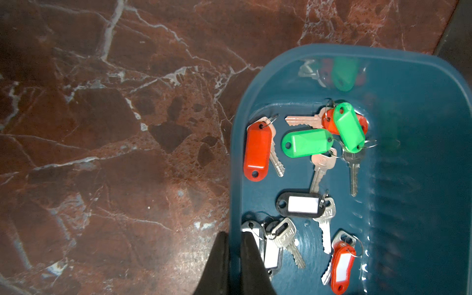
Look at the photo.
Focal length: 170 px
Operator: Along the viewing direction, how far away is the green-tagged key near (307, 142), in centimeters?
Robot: I'd say 15 cm.
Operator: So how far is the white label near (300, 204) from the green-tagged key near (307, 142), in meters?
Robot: 0.05 m or so.
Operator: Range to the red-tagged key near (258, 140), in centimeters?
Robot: I'd say 14 cm.
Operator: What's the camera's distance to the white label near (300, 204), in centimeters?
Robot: It's about 15 cm away.
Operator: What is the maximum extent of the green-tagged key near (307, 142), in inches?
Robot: I make the green-tagged key near (307, 142) about 2 in.
